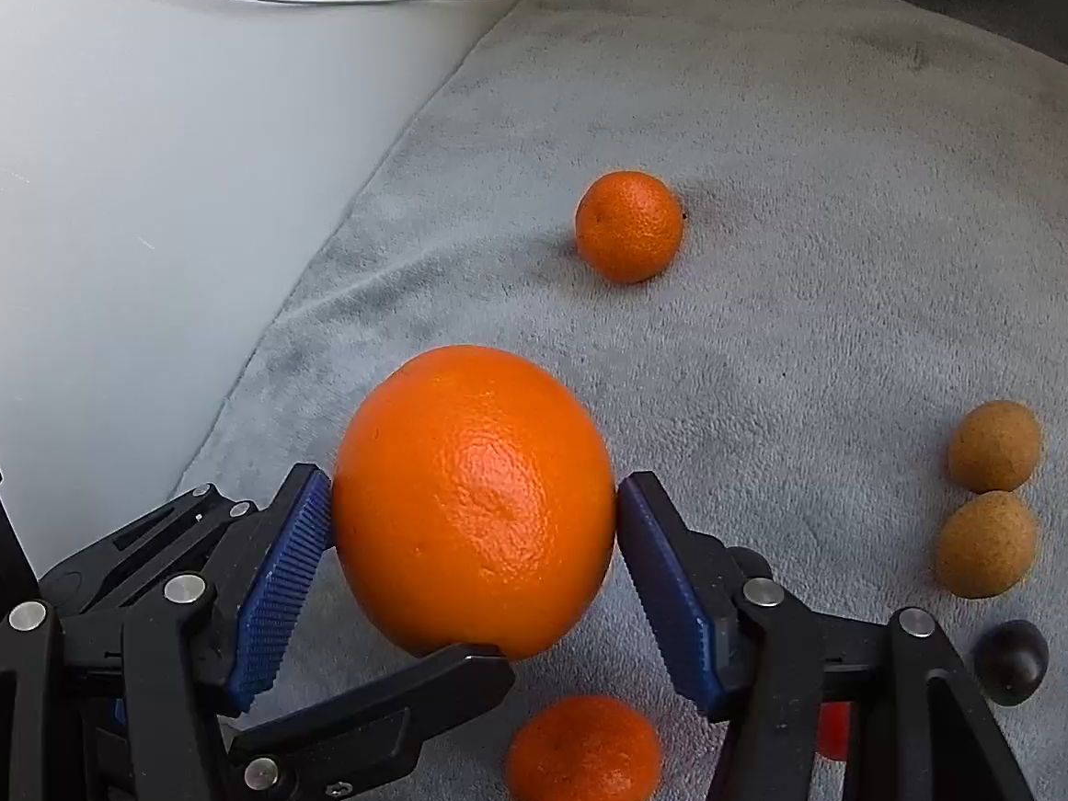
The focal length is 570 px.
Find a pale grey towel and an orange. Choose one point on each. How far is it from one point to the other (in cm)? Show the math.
Pale grey towel: pixel (931, 220), depth ≈ 13.1 cm
Orange: pixel (471, 498), depth ≈ 9.7 cm
Difference in the image plane ≈ 15.8 cm
Depth difference = 13.1 − 9.7 = 3.4 cm
Total distance = √(difference in the image plane² + depth difference²) = √(15.8² + 3.4²) = 16.2 cm
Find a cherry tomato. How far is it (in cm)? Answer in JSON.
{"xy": [833, 722], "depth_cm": 8.1}
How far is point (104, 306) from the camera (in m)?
0.23
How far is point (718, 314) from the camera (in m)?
0.16
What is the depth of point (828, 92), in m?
0.17
